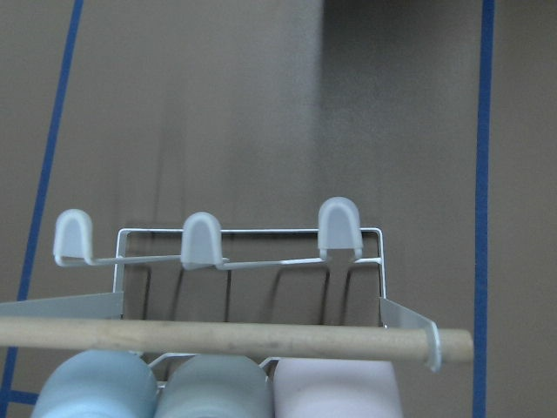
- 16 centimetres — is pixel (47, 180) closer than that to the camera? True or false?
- False
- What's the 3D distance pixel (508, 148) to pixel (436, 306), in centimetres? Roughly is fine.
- It's about 15 centimetres.
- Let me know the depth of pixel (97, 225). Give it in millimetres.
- Around 371 millimetres.
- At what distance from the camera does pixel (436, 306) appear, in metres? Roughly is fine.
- I'd estimate 0.33 metres.
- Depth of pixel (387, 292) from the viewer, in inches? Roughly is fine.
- Pixel (387, 292) sits about 13 inches away.
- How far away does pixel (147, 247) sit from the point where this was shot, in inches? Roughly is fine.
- 14 inches or so.
